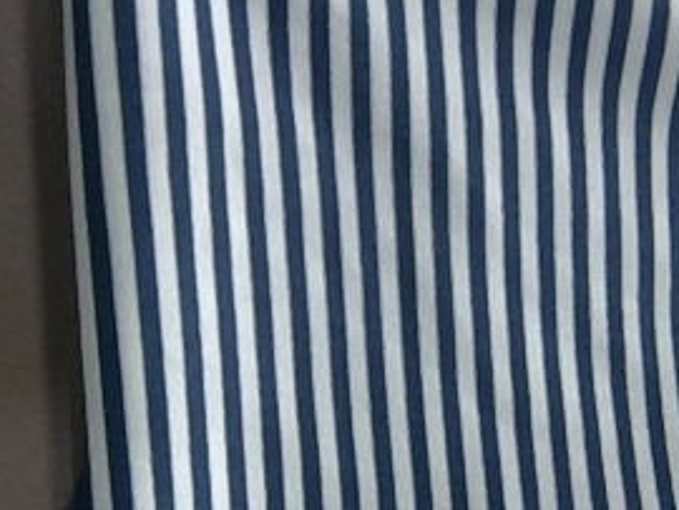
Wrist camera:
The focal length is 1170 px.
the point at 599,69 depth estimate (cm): 19.2
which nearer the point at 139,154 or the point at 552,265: point at 139,154
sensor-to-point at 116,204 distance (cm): 16.7
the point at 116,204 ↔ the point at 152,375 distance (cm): 2.6
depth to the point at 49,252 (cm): 16.7
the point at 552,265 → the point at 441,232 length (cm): 2.1
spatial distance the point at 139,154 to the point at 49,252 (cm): 1.9
